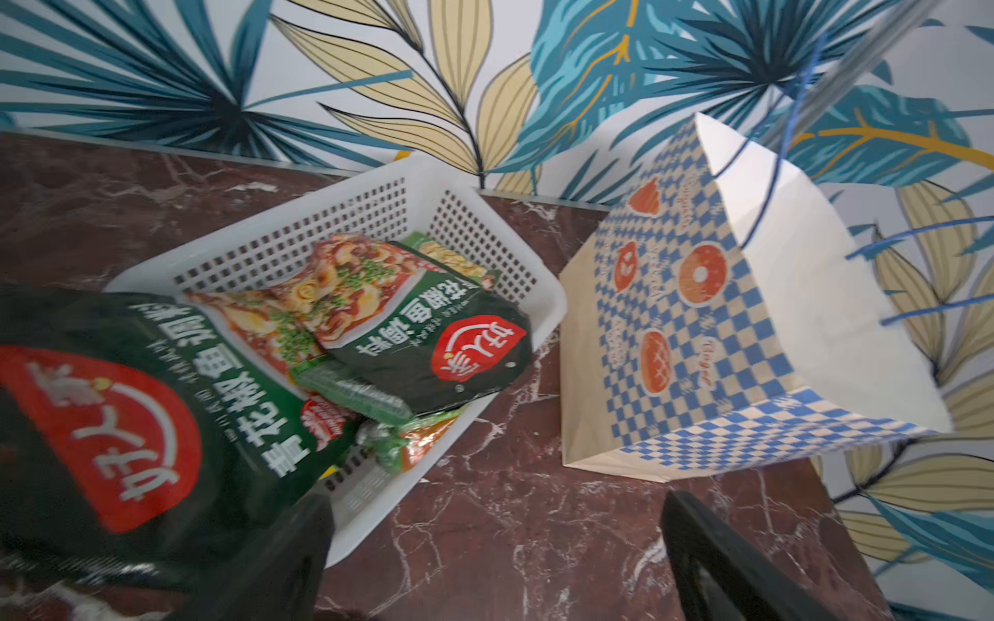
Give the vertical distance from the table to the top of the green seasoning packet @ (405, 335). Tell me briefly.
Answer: It reaches 14.7 centimeters.
